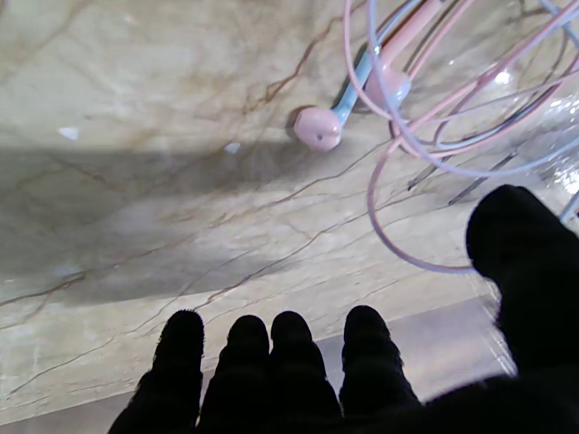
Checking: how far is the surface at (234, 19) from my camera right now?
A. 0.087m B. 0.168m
A

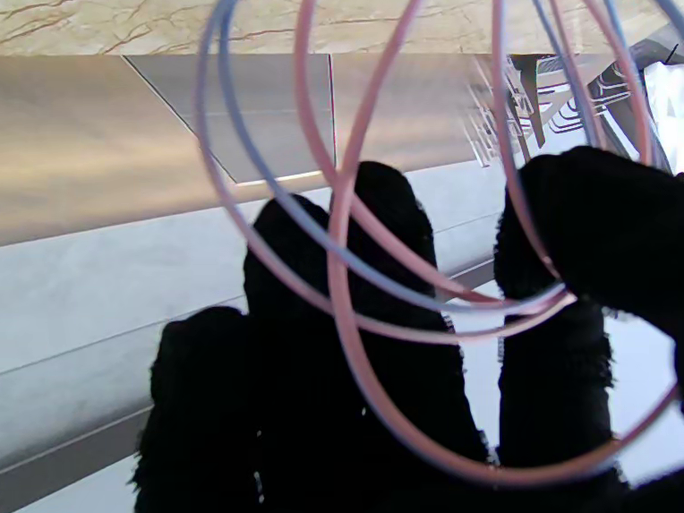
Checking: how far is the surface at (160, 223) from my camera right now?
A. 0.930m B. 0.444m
B

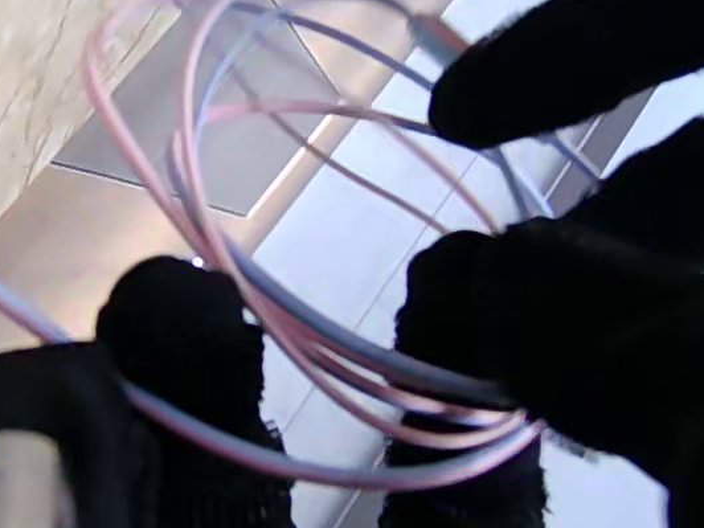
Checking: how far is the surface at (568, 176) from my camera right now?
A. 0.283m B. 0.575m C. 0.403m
B

